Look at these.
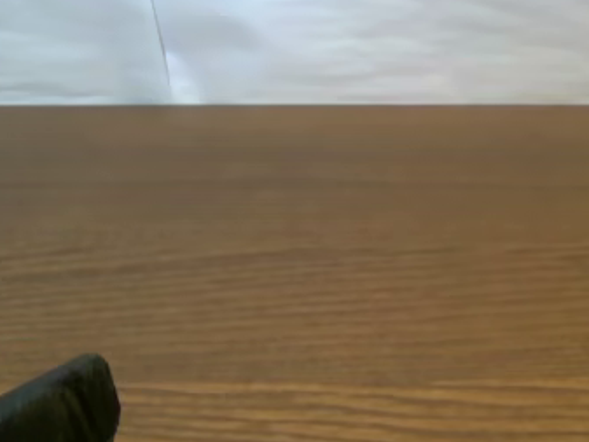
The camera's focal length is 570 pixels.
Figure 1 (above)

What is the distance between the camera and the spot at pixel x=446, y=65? About 59.3 centimeters.
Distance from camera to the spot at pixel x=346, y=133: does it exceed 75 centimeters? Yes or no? no
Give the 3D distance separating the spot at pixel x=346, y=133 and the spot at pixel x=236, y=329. roughly 28.0 centimeters
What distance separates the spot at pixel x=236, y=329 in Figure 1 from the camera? It's roughly 35.9 centimeters from the lens.
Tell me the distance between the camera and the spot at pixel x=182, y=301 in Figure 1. About 38.6 centimeters from the camera.
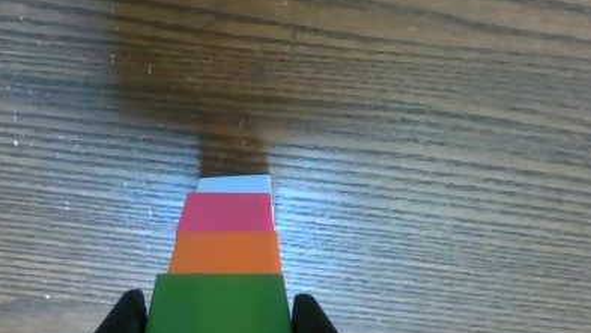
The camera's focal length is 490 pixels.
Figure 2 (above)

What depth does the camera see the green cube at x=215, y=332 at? Around 8.1 centimeters.
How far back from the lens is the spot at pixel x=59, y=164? About 16.8 centimeters.
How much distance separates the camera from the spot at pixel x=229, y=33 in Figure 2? About 15.9 centimeters from the camera.
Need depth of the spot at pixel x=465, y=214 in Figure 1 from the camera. Close to 43.9 centimeters.
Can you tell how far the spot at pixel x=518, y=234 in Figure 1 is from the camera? That's 40.8 centimeters.
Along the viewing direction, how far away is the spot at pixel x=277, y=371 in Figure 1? The spot at pixel x=277, y=371 in Figure 1 sits about 32.8 centimeters away.
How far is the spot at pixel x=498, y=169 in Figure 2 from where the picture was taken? Roughly 18.3 centimeters from the viewpoint.
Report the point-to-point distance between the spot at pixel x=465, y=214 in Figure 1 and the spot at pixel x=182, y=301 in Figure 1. approx 22.0 centimeters
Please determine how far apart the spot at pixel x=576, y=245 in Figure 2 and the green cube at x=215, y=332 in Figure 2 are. About 16.2 centimeters apart.
